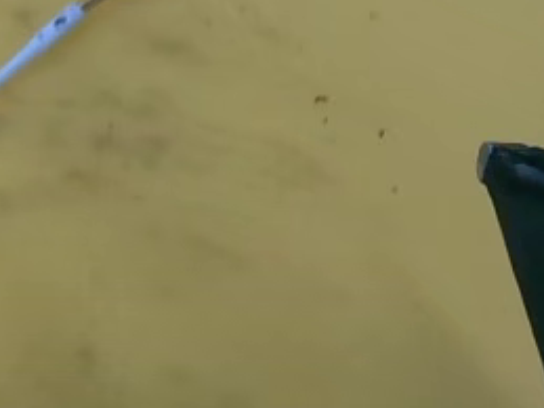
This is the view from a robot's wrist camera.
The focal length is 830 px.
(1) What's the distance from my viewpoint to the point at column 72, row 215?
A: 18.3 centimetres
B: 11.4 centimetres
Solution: A
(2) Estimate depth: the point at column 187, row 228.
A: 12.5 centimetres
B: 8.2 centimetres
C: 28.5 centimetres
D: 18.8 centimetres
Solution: D
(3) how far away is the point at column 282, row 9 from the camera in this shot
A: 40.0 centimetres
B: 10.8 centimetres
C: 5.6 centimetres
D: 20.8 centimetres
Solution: D
